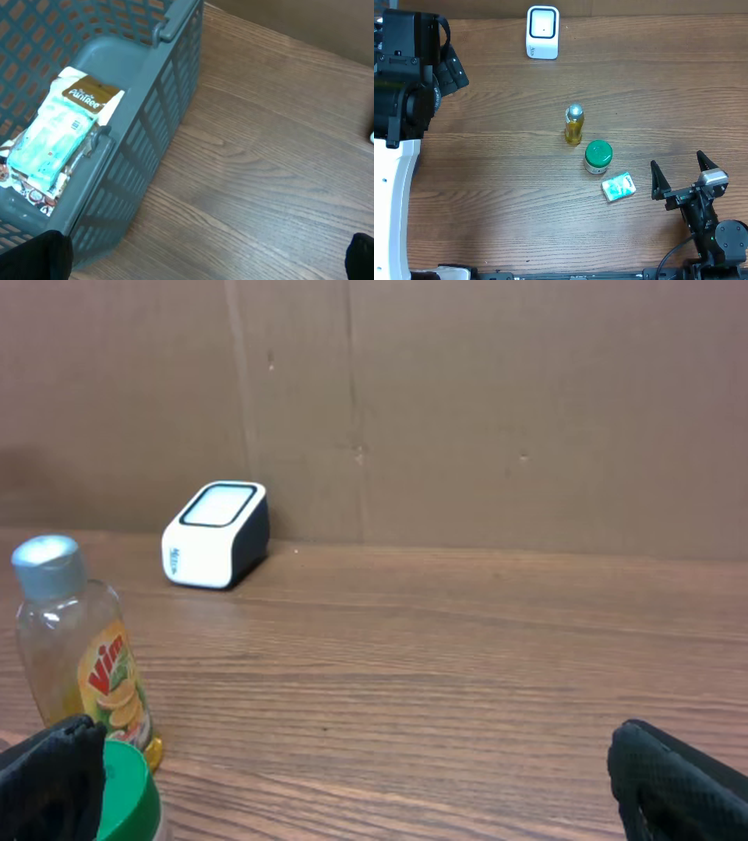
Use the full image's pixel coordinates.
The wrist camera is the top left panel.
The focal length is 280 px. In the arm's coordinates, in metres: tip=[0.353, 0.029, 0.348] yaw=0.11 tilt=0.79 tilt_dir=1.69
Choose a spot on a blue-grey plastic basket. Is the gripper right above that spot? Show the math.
Blue-grey plastic basket: pixel (142, 148)
Going straight down, the gripper lands at: (204, 247)
Gap right in the image ≈ -0.069 m
Gap up in the image ≈ 0.103 m
Image right, in the arm's axes = (cos(yaw), sin(yaw)) = (cos(0.11), sin(0.11)) = (0.994, 0.110)
Image up, in the arm's axes = (-sin(yaw), cos(yaw)) = (-0.110, 0.994)
Move = gap right × image right + gap up × image up = -0.069 × (0.994, 0.110) + 0.103 × (-0.110, 0.994) = (-0.080, 0.095) m
Goal = tip + move = (0.353, 0.029) + (-0.080, 0.095) = (0.273, 0.124) m
Length of the move = √((-0.080)² + 0.095²) = 0.124 m
Lined up (within 0.02 m)? 0.124 ≥ 0.02, so no
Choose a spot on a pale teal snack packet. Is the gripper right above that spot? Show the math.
Pale teal snack packet: pixel (55, 134)
Going straight down, the gripper lands at: (204, 247)
Gap right in the image ≈ -0.219 m
Gap up in the image ≈ 0.155 m
Image right, in the arm's axes = (cos(yaw), sin(yaw)) = (cos(0.11), sin(0.11)) = (0.994, 0.110)
Image up, in the arm's axes = (-sin(yaw), cos(yaw)) = (-0.110, 0.994)
Move = gap right × image right + gap up × image up = -0.219 × (0.994, 0.110) + 0.155 × (-0.110, 0.994) = (-0.235, 0.130) m
Goal = tip + move = (0.353, 0.029) + (-0.235, 0.130) = (0.118, 0.159) m
Length of the move = √((-0.235)² + 0.130²) = 0.269 m
Lined up (within 0.02 m)? 0.269 ≥ 0.02, so no
